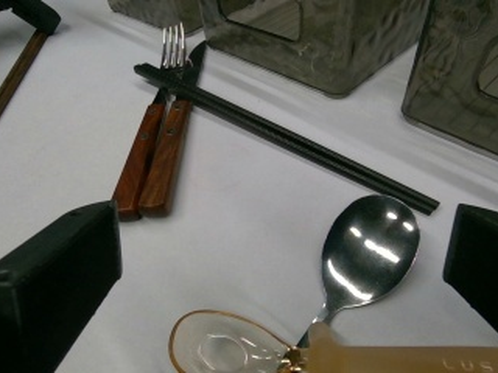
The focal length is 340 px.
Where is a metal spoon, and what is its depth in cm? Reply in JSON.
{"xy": [372, 241], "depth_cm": 14.2}
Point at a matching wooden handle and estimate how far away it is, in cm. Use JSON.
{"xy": [154, 205], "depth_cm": 17.2}
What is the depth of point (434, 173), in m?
0.178
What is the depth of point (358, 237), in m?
0.145
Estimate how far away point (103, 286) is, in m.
0.076
